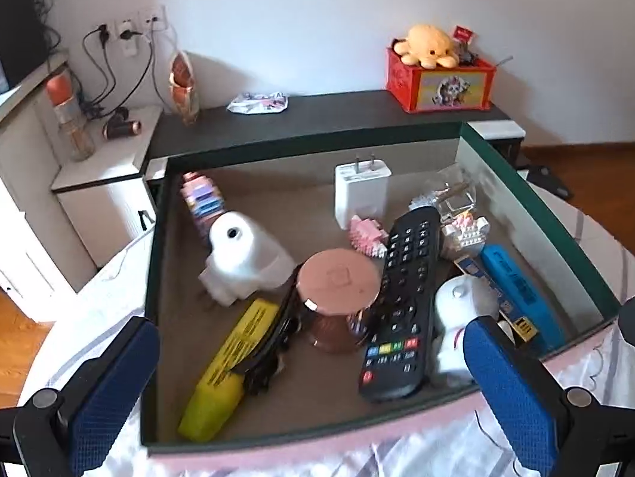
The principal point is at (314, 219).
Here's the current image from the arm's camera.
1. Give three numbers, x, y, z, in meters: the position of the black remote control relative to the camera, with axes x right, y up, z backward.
(0.057, -0.057, -0.222)
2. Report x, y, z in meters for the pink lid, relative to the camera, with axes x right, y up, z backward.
(0.016, -0.041, -0.197)
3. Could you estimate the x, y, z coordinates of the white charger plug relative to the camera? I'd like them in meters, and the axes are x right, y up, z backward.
(0.041, 0.015, -0.279)
